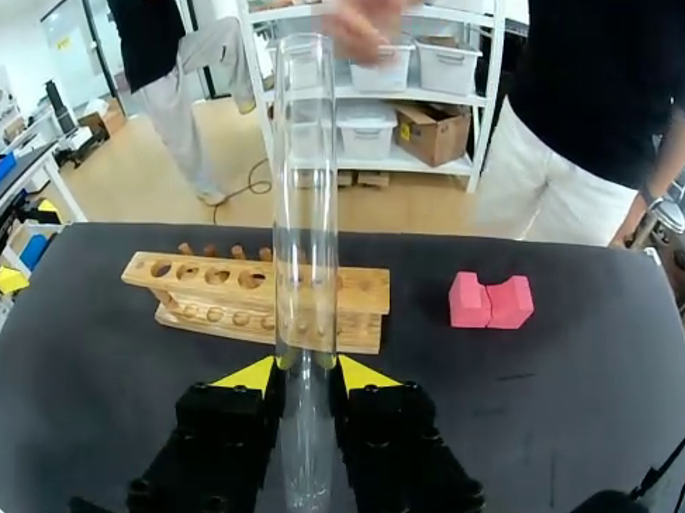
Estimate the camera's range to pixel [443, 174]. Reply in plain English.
Along the camera's viewing axis, pixel [443, 174] is 67.5 inches out.
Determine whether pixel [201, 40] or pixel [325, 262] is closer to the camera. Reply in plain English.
Between pixel [201, 40] and pixel [325, 262], the one that comes first in depth is pixel [325, 262].
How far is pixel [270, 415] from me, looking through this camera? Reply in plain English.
Pixel [270, 415] appears at a camera distance of 3.2 inches.
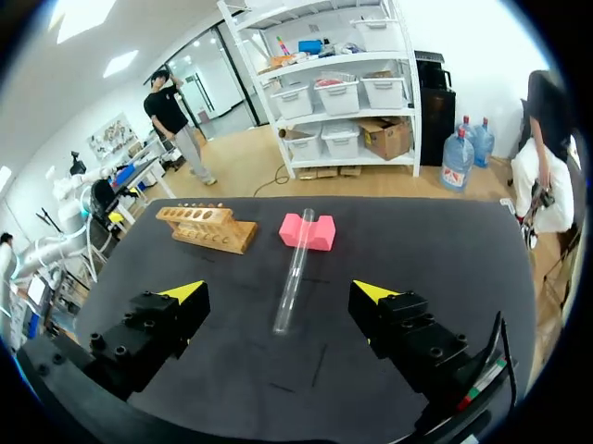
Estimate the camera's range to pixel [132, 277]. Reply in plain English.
Along the camera's viewing axis, pixel [132, 277] is 15.7 inches out.
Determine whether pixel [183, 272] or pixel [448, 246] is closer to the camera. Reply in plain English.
Between pixel [183, 272] and pixel [448, 246], the one that comes first in depth is pixel [448, 246].
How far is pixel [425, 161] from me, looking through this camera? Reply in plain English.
Pixel [425, 161] appears at a camera distance of 53.0 inches.
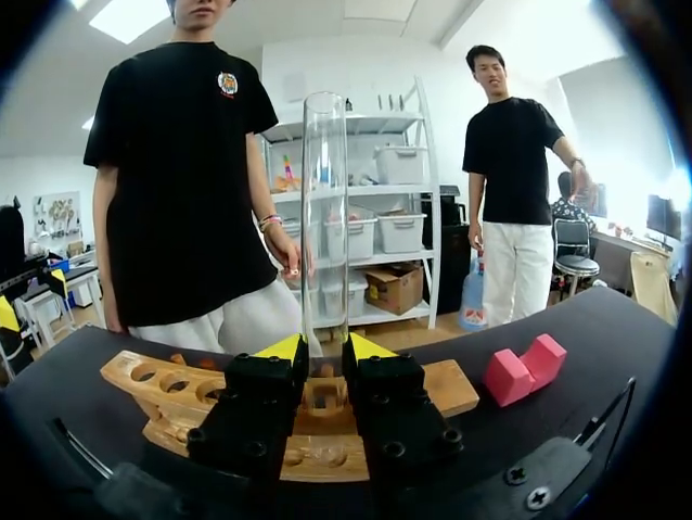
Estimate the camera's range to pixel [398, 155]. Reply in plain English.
Along the camera's viewing axis, pixel [398, 155] is 48.5 inches out.
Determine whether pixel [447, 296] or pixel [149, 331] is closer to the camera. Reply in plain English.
Between pixel [447, 296] and pixel [149, 331], the one that comes first in depth is pixel [149, 331].
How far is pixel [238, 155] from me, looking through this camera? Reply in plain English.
Pixel [238, 155] appears at a camera distance of 14.9 inches.
